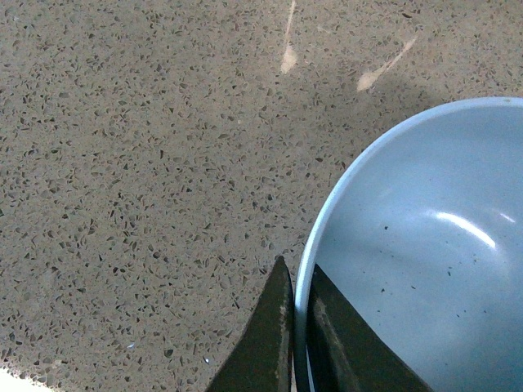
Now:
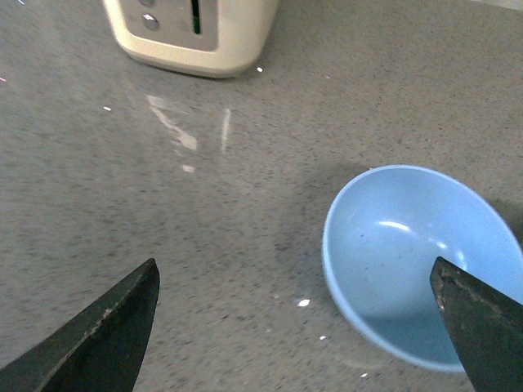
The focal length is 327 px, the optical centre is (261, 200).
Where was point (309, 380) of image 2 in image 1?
out of view
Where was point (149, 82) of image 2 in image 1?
out of view
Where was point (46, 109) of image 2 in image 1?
out of view
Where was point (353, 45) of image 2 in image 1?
out of view
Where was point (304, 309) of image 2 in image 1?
out of view
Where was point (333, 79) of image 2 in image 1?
out of view
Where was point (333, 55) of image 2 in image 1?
out of view
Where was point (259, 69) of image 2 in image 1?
out of view
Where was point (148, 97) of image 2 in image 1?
out of view
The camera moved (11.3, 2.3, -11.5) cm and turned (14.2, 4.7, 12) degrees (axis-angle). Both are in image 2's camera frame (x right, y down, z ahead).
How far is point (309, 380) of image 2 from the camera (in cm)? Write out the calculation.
Same point in image 1: out of view, so can't triangulate
Depth by eye ≈ 21.5 cm
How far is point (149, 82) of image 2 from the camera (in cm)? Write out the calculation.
Same point in image 1: out of view, so can't triangulate
Depth by eye ≈ 33.0 cm
